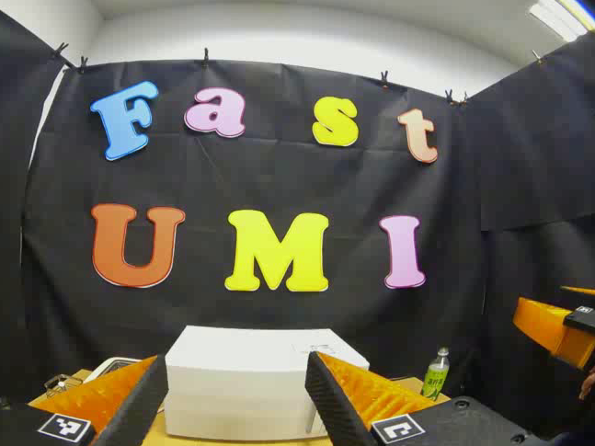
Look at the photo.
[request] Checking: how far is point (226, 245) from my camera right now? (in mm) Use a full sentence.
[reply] In this image, the depth of point (226, 245) is roughly 944 mm.
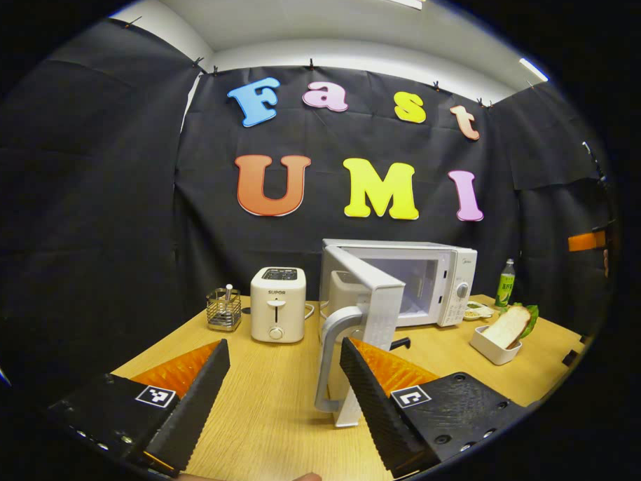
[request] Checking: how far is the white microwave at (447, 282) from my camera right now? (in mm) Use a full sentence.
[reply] In this image, the depth of the white microwave at (447, 282) is roughly 530 mm.
